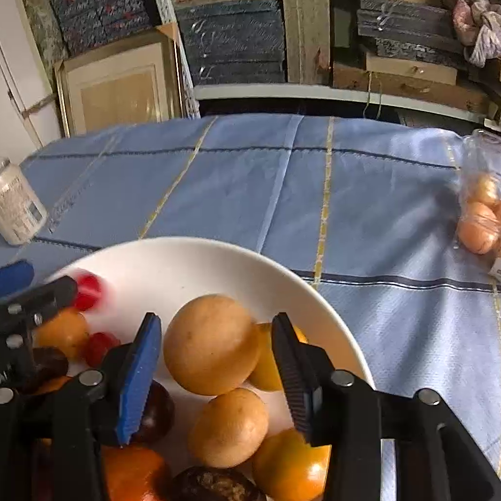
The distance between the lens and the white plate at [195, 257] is 20 centimeters.
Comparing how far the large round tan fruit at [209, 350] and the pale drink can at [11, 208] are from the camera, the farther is the pale drink can.
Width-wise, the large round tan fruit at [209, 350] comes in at 4 centimeters.
